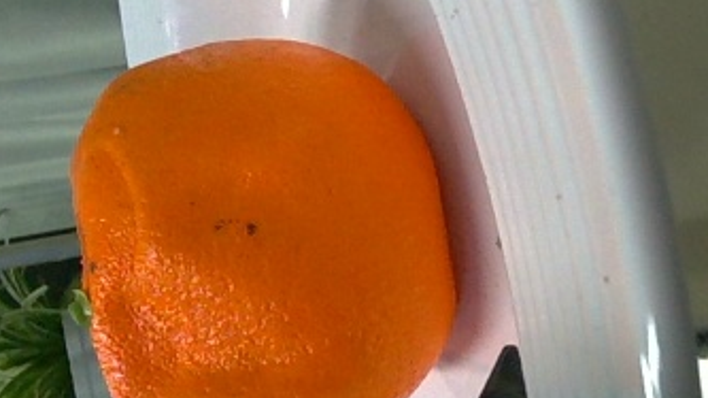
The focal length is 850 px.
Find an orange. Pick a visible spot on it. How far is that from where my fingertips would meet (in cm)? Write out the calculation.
Where the fingertips would meet: pixel (537, 369), depth ≈ 10.0 cm
Orange: pixel (268, 284), depth ≈ 12.5 cm
Ahead = object depth - fingertip depth = 12.5 - 10.0 = 2.5 cm
Right of the fingertips ≈ -3.8 cm
Down from the fingertips ≈ -0.7 cm
Distance = √(ahead² + right² + down²) = √(2.5² + (-3.8)² + (-0.7)²) = 4.6 cm
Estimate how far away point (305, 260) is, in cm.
12.8
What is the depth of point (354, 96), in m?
0.144
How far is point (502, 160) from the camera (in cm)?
7.5
